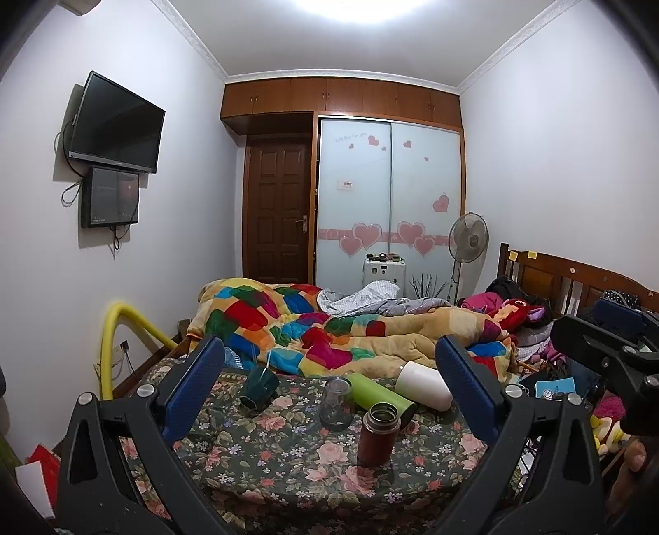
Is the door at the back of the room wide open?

No, the door at the back of the room is closed.

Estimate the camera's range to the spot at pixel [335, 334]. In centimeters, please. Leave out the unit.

102.0

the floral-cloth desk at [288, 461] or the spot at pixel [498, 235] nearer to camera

floral-cloth desk at [288, 461]

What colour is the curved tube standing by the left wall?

The curved tube is yellow.

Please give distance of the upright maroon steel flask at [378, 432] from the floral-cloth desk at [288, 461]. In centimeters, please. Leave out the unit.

17.6

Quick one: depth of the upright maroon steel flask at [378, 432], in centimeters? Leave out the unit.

30.8

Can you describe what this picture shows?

It shows a bedroom seen past two dark gripper arms, with cups and bottles on a flower-patterned cloth in front, a bed with a colourful patchwork cover behind, a screen on the left wall, and a wardrobe with heart designs and a standing fan at the back.

